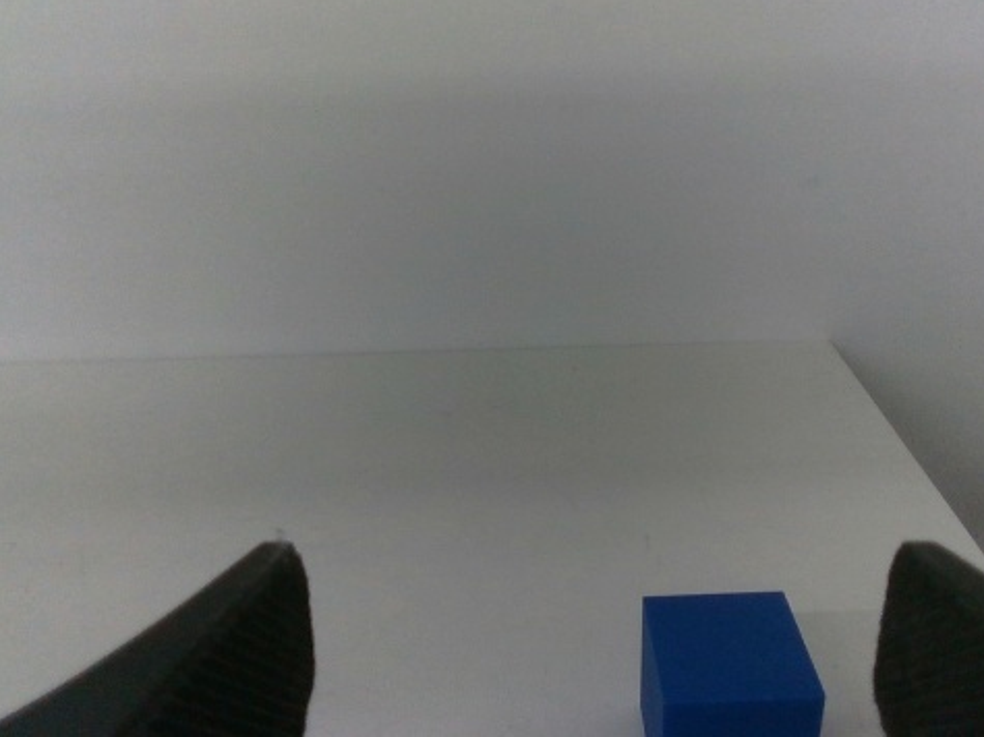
Q1. Tell me whether the jaws would still fall short of the matte blue cube located at (728, 686) once pushed 80 millimeters along their axis.
A1. yes

Q2. What is the lateral distance, with direction, from the gripper tips to the matte blue cube located at (728, 686)? Reply in plain English.
A2. 52 millimeters to the right to line up with the matte blue cube located at (728, 686).

Q3. up or down, tool frame, gripper line to the matte blue cube located at (728, 686), how far
Reply in plain English.
A3. About 127 millimeters down.

